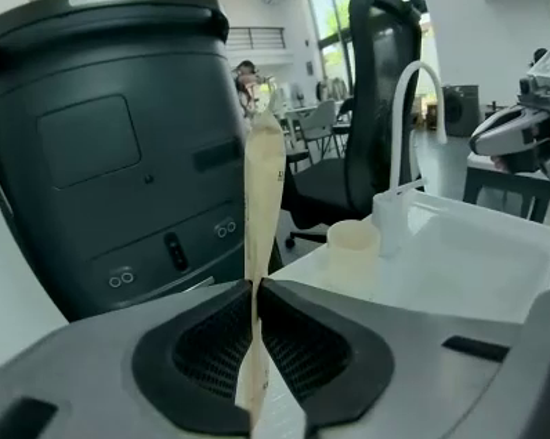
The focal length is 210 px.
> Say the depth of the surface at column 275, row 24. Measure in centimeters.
454.8 cm
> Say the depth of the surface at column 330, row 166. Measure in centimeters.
94.4 cm
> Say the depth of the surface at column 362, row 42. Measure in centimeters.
33.4 cm
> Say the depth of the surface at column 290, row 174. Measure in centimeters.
65.4 cm
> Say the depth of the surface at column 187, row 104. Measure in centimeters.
31.9 cm
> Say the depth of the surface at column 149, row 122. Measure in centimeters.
28.4 cm
